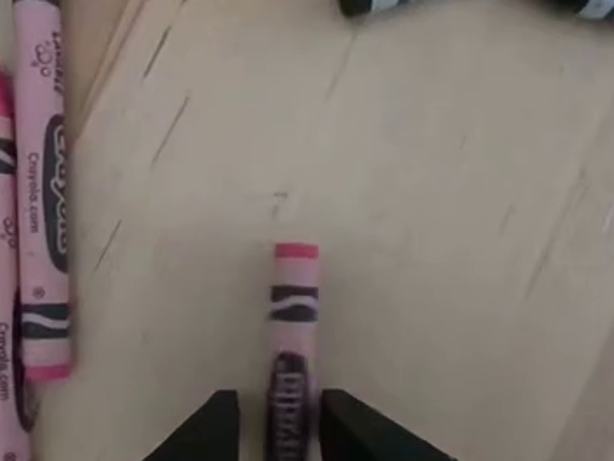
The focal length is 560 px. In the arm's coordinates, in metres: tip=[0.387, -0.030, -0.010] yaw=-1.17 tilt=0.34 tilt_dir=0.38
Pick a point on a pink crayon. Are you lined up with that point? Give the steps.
Pink crayon: pixel (39, 72)
Where the gripper would land: (284, 409)
Gap right in the picture ≈ -0.044 m
Gap up in the picture ≈ 0.061 m
Picture right, in the arm's axes = (cos(yaw), sin(yaw)) = (cos(-1.17), sin(-1.17)) = (0.390, -0.921)
Picture up, in the arm's axes = (-sin(yaw), cos(yaw)) = (0.921, 0.390)
Move = gap right * picture right + gap up * picture up = -0.044 * (0.390, -0.921) + 0.061 * (0.921, 0.390) = (0.039, 0.064) m
New position = tip + move = (0.387, -0.030) + (0.039, 0.064) = (0.426, 0.034) m
Length of the move = sqrt(0.039^2 + 0.064^2) = 0.075 m
Lined up (within 0.02 m)? 0.075 >= 0.02, so no
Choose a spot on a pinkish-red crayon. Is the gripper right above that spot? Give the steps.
Pinkish-red crayon: pixel (294, 293)
Where the gripper would land: (284, 409)
Gap right in the picture ≈ 0.001 m
Gap up in the picture ≈ 0.022 m
Picture right, in the arm's axes = (cos(yaw), sin(yaw)) = (cos(-1.17), sin(-1.17)) = (0.390, -0.921)
Picture up, in the arm's axes = (-sin(yaw), cos(yaw)) = (0.921, 0.390)
Move = gap right * picture right + gap up * picture up = 0.001 * (0.390, -0.921) + 0.022 * (0.921, 0.390) = (0.021, 0.008) m
New position = tip + move = (0.387, -0.030) + (0.021, 0.008) = (0.408, -0.022) m
Length of the move = sqrt(0.021^2 + 0.008^2) = 0.022 m
Lined up (within 0.02 m)? 0.022 >= 0.02, so no
